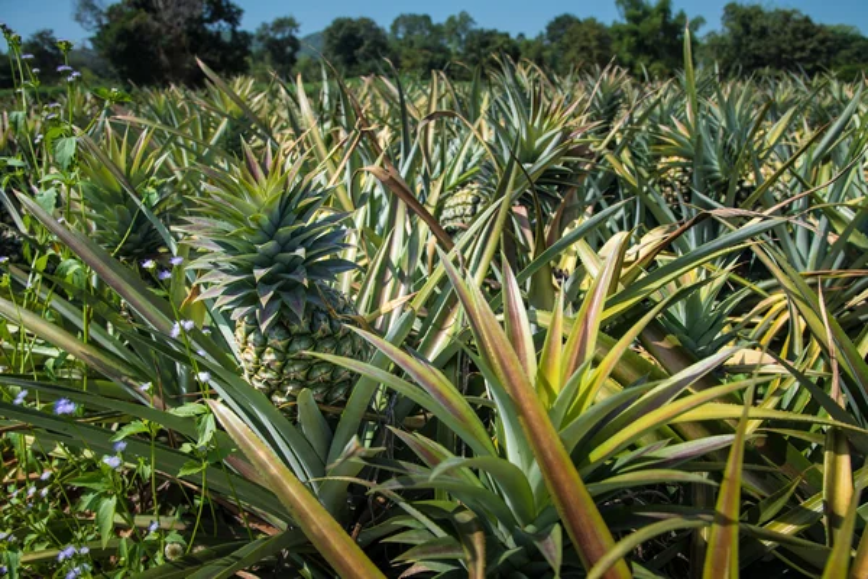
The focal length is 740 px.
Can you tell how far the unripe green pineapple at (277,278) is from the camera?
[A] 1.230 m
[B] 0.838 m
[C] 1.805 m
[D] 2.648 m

B

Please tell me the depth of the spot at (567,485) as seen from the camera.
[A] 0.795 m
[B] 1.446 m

A

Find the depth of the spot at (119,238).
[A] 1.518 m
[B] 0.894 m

B

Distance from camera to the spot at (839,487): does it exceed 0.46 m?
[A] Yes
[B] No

A

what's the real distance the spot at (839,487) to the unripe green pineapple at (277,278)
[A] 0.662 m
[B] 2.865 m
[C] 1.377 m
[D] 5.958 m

A

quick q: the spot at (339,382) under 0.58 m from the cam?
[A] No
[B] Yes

A

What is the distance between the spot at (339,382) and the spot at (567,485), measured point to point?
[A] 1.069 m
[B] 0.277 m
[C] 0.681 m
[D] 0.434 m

B

